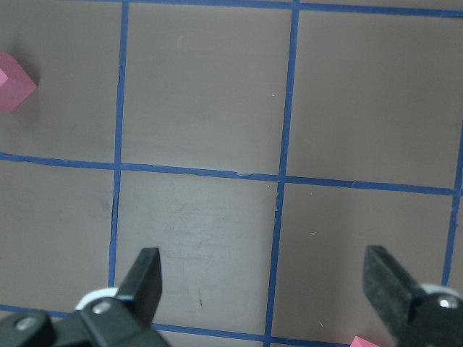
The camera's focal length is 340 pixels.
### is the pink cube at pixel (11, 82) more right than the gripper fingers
no

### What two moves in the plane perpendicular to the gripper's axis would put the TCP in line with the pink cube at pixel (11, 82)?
left 31.6 cm / up 9.5 cm

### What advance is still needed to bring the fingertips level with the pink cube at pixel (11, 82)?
30.3 cm

